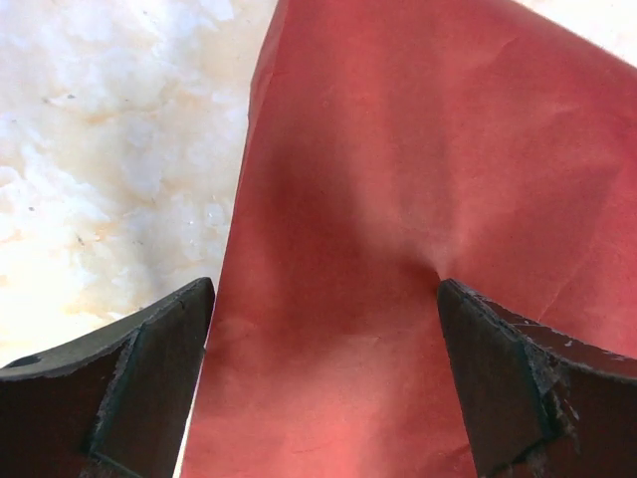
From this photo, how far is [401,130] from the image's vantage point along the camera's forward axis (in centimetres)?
13.9

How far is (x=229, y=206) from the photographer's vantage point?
270 mm

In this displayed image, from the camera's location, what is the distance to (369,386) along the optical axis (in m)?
0.15

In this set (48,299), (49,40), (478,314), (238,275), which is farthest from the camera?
(48,299)

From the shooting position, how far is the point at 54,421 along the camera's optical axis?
64mm

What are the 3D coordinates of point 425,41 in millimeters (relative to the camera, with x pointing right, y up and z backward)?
(36, 70, -136)

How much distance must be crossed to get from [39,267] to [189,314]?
0.661ft

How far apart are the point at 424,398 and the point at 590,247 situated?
82 millimetres

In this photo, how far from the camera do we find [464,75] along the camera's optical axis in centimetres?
13.9

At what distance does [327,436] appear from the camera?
15.0 cm

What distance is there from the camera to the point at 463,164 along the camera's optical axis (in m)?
0.14

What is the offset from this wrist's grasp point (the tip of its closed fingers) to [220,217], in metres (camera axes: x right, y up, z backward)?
(-0.073, 0.035, -0.122)

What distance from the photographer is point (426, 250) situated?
0.14 meters

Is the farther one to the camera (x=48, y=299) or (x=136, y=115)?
(x=48, y=299)

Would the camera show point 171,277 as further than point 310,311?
Yes

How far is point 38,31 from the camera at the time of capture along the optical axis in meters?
0.22

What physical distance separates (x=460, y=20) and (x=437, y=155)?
4.9cm

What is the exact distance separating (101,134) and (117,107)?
0.02m

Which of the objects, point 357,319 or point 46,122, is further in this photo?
point 46,122

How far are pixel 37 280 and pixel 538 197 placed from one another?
302mm

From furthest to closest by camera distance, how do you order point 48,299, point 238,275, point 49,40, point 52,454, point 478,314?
1. point 48,299
2. point 49,40
3. point 238,275
4. point 478,314
5. point 52,454

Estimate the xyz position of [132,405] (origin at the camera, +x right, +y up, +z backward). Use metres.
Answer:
(-0.044, -0.038, -0.089)

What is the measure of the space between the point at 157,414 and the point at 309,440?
6.9 cm

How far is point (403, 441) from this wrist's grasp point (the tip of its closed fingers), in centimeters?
6.8

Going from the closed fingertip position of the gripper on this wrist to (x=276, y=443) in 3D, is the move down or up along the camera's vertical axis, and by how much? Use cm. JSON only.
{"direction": "down", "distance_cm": 5.9}

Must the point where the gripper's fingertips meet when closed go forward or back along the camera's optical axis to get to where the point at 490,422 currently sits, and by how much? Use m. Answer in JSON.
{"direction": "back", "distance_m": 0.048}

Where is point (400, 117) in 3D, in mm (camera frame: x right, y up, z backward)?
(27, 44, -138)
